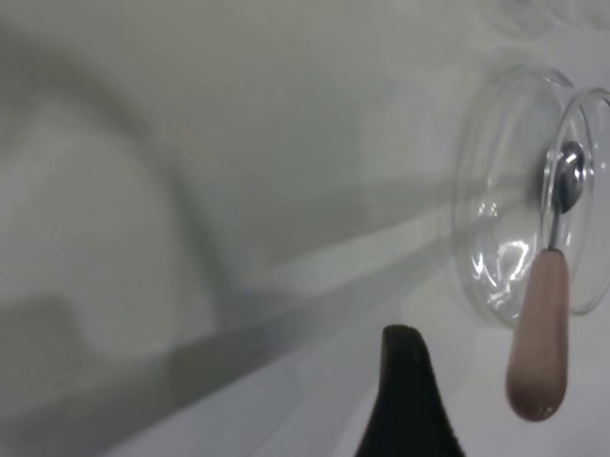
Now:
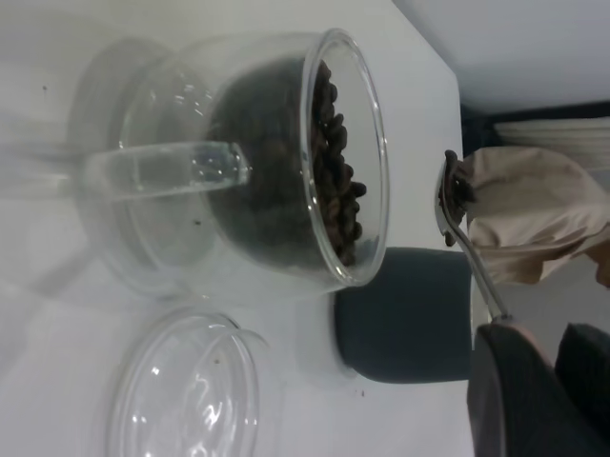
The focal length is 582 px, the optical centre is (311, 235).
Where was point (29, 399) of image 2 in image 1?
[400, 96]
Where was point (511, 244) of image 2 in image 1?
out of view
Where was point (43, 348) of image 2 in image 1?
[411, 42]
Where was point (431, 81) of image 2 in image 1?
out of view
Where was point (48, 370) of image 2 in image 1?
[415, 70]
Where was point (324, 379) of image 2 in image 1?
out of view
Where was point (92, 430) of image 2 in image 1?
[449, 152]
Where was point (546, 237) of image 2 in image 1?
out of view
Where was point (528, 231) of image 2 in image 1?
out of view
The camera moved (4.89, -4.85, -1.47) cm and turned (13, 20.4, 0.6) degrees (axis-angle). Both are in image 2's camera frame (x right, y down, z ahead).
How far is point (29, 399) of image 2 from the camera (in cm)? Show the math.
In image 1: (400, 96)
Lens distortion: small
With the camera's turn undone = (400, 96) rotated by (-13, -20.4, -0.6) degrees = (189, 231)
Disparity in y = 231 − 399 = -168 px
Pixels from centre = 231 − 235 = -4 px
Depth = (focal length × move down − pixels from centre × move ahead) ÷ disparity = (582 × (-4.85) − (-4) × (-1.47)) ÷ (-168) = (-2822.7 − 5.88) ÷ (-168) = -2828.58 ÷ (-168) = 16.8 cm
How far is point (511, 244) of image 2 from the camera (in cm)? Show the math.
In image 1: out of view, so can't triangulate
Estimated depth ≈ 119.0 cm
